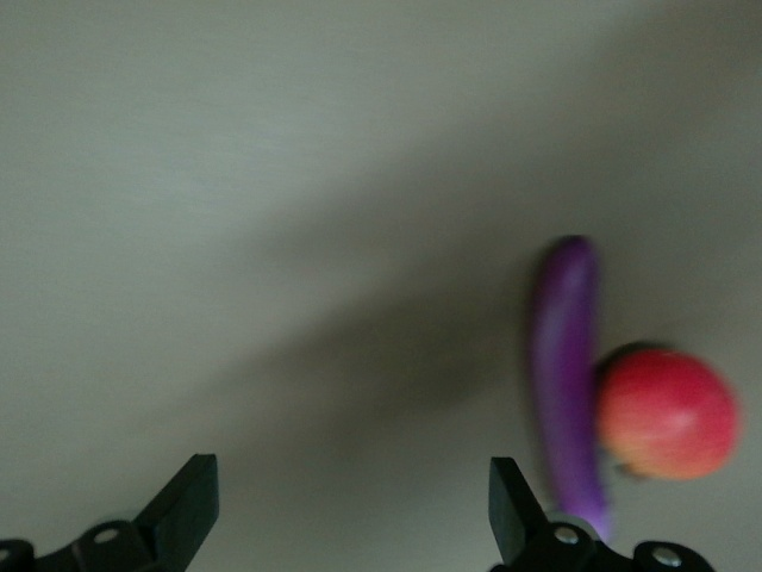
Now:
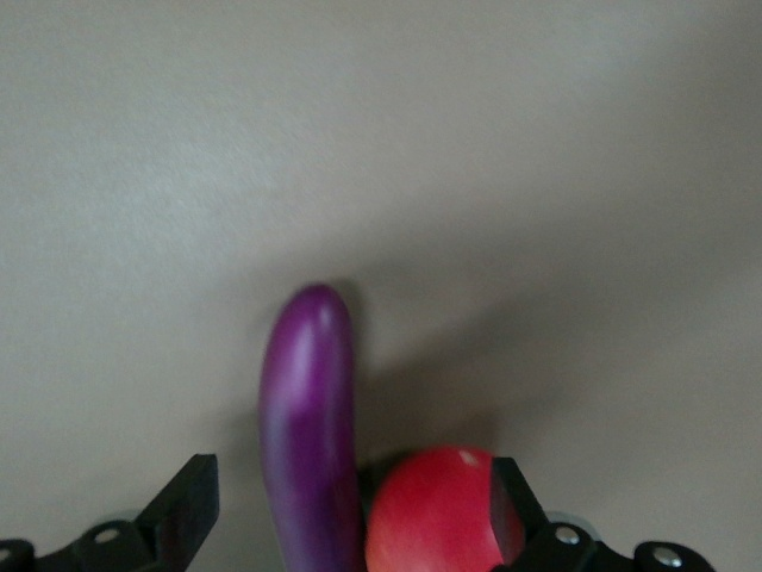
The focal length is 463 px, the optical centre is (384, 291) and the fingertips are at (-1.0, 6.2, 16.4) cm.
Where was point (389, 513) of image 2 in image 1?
[630, 389]
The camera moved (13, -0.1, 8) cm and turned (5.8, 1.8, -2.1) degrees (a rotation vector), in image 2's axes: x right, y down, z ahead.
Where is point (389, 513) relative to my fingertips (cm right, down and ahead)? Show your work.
In image 1: (630, 389)
Lens distortion: small
Corrected for the turn = (630, 389) rotated by (-5.8, -1.8, 2.1) degrees = (614, 446)
Parallax in x = 614 - 389 = 225 px
Pixels from centre = 614 - 384 = 230 px
Depth = (focal length · move right - pixels from centre · move ahead) / parallax = (463 · 13 - 230 · 8) / 225 = (6019 - 1840) / 225 = 4179 / 225 = 18.6 cm
Right of the camera = (x - centre x) · depth / focal length = (389 - 384) · 18.6 / 463 = 0.2 cm
Down from the camera = (y - centre y) · depth / focal length = (513 - 291) · 18.6 / 463 = 8.9 cm
From the fingertips = (right, down, depth) - fingertips = (0.2, 8.9, 18.6) - (-1.0, 6.2, 16.4) = (1.2, 2.7, 2.2) cm
Is that point where the fingertips would close? no
